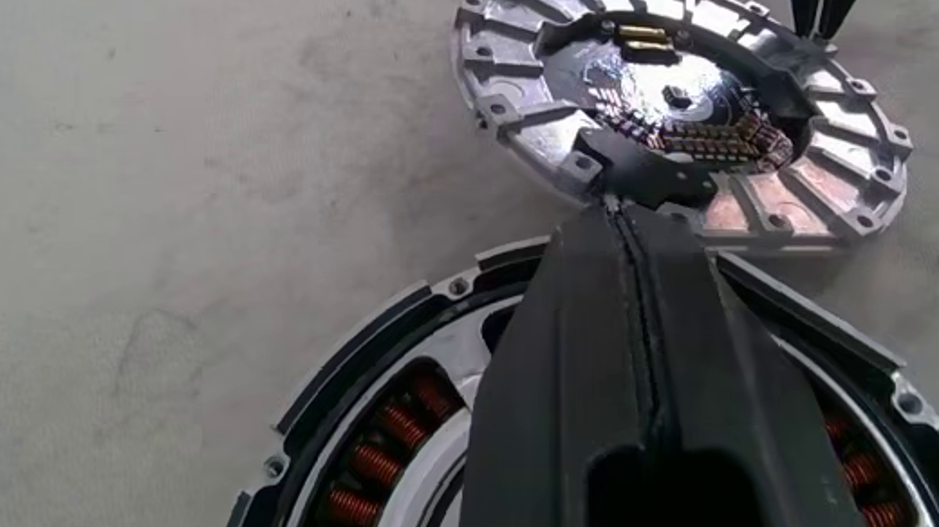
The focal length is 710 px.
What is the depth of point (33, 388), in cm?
12.6
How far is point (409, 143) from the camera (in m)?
0.157
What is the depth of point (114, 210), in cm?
15.2
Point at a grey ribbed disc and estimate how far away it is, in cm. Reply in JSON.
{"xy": [511, 56], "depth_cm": 14.4}
